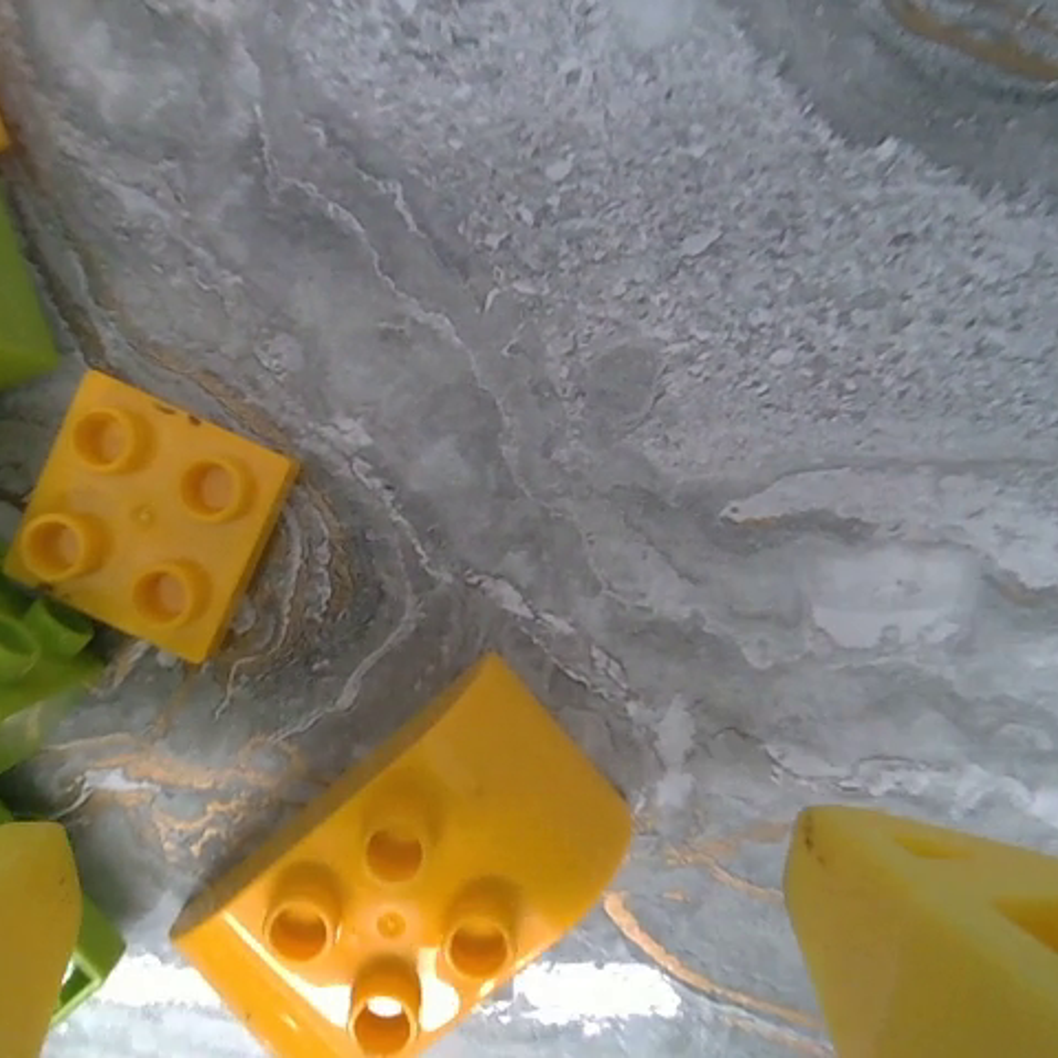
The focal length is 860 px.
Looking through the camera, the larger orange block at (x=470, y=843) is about 11.0 cm away.
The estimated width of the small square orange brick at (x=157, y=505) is 3.2 cm.
